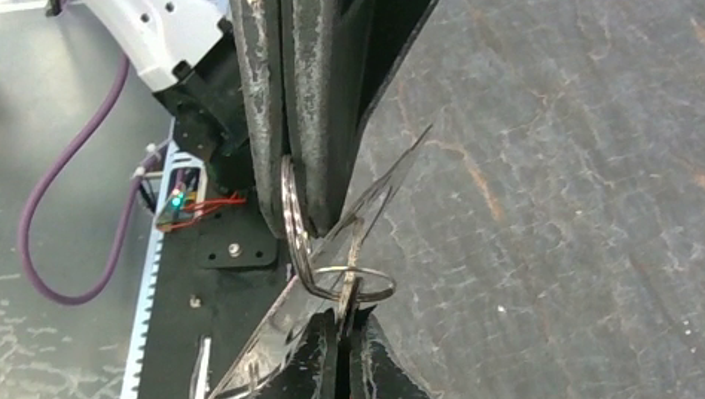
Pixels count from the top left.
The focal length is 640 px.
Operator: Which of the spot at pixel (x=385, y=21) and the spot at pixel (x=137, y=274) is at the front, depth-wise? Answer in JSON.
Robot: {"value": "spot at pixel (x=385, y=21)"}
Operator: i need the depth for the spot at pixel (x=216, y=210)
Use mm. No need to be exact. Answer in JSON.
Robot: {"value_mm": 553}
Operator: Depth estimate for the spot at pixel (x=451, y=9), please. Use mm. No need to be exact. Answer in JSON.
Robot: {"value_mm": 664}
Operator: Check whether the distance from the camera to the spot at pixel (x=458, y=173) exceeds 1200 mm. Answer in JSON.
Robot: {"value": false}
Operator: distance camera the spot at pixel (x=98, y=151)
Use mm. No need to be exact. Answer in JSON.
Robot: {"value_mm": 622}
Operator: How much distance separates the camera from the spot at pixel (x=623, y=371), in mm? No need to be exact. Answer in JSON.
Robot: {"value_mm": 443}
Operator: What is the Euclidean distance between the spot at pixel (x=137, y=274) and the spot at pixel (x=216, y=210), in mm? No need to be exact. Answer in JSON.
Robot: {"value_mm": 85}
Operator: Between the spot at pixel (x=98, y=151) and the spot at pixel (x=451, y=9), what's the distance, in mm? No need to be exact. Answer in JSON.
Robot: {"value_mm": 374}
